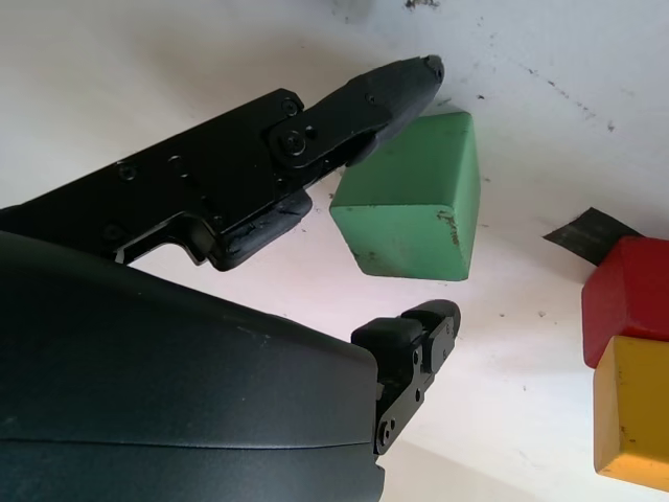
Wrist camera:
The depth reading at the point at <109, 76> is 207 millimetres.
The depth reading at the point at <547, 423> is 413 millimetres.
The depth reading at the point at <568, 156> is 163 millimetres.
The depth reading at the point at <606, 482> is 518 millimetres.
